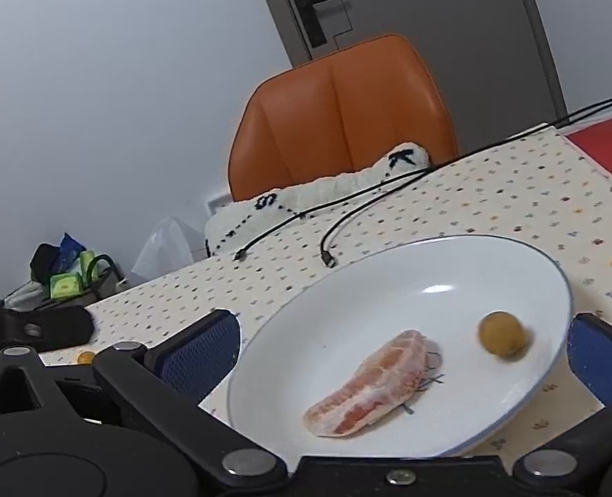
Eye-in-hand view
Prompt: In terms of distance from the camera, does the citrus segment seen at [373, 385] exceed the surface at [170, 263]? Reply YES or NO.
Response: NO

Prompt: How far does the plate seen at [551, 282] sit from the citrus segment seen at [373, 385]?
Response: 0.11 meters

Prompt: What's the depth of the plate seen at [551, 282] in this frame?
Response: 0.26 meters

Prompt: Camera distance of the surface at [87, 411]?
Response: 0.09 meters

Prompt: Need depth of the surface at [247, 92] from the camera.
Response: 1.76 meters

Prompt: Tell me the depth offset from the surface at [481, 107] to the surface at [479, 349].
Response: -1.42 meters

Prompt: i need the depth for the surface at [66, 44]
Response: 1.72 meters

